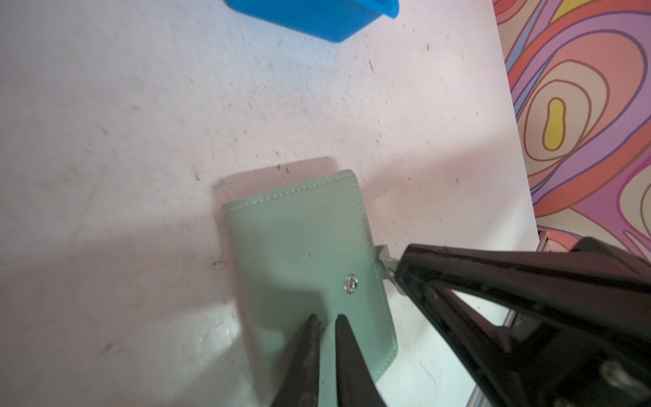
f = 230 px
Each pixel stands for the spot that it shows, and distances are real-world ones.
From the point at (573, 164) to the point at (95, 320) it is 68.6 cm.
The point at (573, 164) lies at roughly 45.1 cm from the camera.
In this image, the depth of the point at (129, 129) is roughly 8.1 cm.
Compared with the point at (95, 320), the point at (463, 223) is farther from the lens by 17.2 cm.
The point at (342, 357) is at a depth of 7.0 cm.
